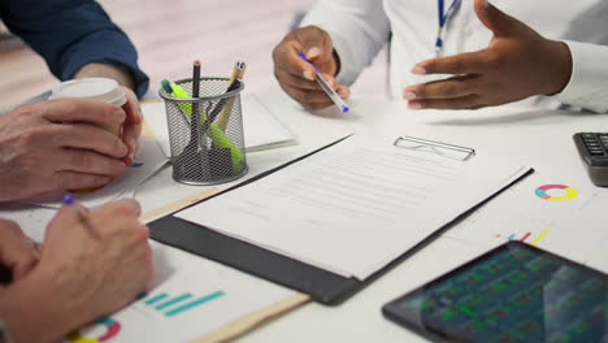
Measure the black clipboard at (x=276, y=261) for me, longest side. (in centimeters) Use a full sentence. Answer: Measured along its longest side, the black clipboard at (x=276, y=261) is about 33.1 centimeters.
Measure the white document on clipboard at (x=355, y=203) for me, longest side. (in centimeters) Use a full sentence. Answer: Measured along its longest side, the white document on clipboard at (x=355, y=203) is about 33.8 centimeters.
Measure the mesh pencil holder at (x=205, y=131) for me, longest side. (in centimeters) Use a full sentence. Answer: Measured along its longest side, the mesh pencil holder at (x=205, y=131) is about 10.8 centimeters.
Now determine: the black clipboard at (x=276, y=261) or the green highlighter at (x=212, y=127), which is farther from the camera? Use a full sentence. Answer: Comparing the green highlighter at (x=212, y=127) and the black clipboard at (x=276, y=261), the more distant object is the green highlighter.
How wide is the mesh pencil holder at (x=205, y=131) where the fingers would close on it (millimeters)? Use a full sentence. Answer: Edge to edge, the mesh pencil holder at (x=205, y=131) spans 76 millimeters.
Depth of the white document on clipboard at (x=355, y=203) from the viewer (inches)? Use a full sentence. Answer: From the lens, the white document on clipboard at (x=355, y=203) is about 33.4 inches away.
